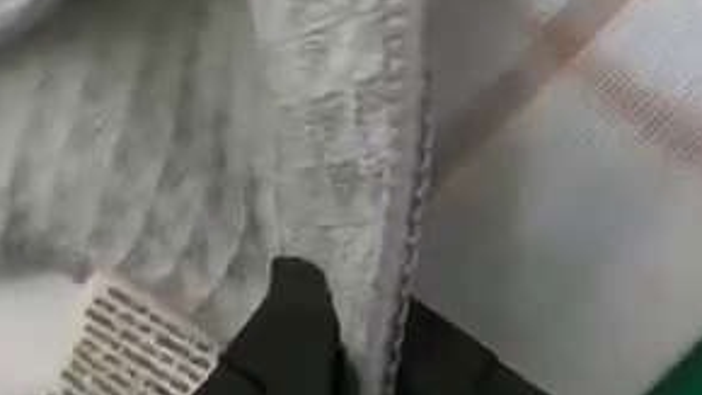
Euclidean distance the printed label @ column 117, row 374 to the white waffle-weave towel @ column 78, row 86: 4.8 cm
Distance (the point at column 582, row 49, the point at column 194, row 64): 6.0 cm
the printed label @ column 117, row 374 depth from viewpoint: 11.5 cm
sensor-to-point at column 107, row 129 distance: 12.4 cm
